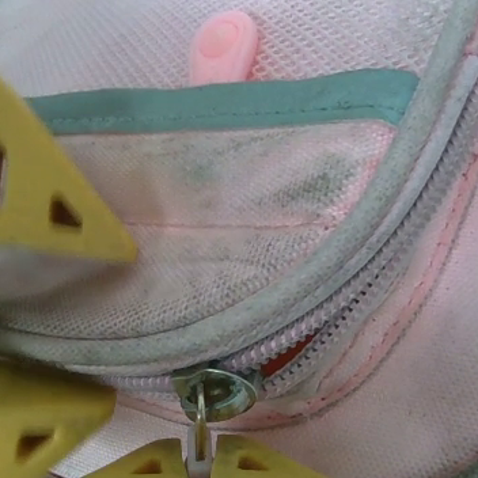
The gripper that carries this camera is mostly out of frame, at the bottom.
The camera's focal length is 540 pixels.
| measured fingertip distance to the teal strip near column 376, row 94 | 3 inches. |
